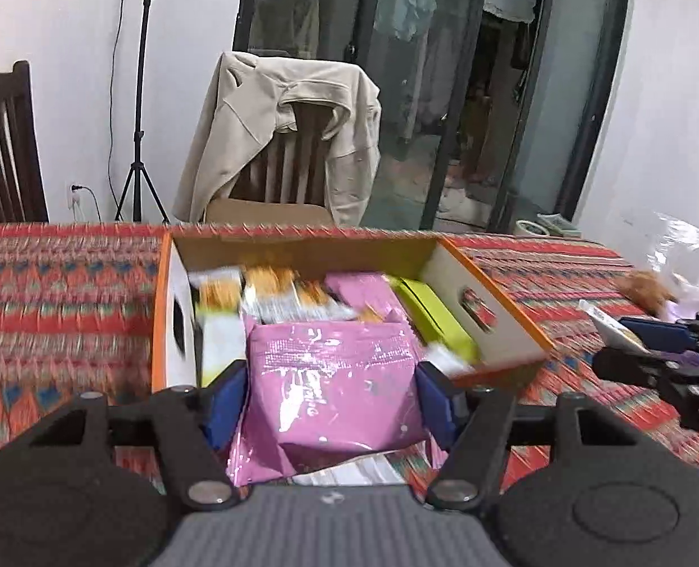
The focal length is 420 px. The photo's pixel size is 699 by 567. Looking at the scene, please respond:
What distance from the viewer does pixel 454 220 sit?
2632mm

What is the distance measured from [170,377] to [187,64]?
1596mm

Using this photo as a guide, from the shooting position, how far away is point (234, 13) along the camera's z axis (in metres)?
1.429

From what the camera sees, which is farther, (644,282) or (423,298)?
(644,282)

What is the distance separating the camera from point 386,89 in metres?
2.250

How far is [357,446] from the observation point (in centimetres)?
12.5

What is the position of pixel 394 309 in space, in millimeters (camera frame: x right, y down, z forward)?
(47, 27, 436)

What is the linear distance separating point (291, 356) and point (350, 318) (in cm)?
26.4

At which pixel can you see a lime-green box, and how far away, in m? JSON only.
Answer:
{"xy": [436, 314], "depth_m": 0.441}

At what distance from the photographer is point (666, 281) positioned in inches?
21.90

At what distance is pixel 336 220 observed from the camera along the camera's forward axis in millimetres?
1289

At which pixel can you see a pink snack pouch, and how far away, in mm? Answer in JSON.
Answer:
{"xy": [332, 387], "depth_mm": 137}

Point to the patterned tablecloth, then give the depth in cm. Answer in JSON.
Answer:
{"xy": [29, 298], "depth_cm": 35.5}

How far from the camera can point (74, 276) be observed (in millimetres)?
407

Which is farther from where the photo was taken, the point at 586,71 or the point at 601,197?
the point at 601,197

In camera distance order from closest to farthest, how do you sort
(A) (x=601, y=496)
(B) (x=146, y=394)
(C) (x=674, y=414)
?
1. (A) (x=601, y=496)
2. (B) (x=146, y=394)
3. (C) (x=674, y=414)

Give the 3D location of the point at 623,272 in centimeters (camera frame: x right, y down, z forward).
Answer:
(54.9, -1.6, 71.1)

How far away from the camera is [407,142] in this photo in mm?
2356

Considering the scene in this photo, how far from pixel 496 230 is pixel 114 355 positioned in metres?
2.468

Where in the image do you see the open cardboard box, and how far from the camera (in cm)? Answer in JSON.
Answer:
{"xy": [501, 326], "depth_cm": 40.1}

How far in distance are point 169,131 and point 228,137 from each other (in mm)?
648
